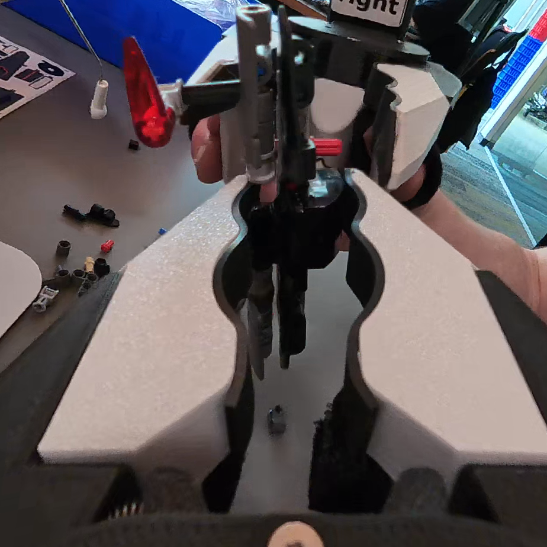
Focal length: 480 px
pixel <79, 215> depth value = 34.1 cm
d_depth(pixel <85, 54>, pixel <254, 269>) = 40.3 cm
pixel <354, 426> distance from viewpoint = 7.7 cm
pixel <294, 213> vs pixel <35, 449> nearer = pixel <35, 449>
pixel <522, 105> depth value = 388.2 cm
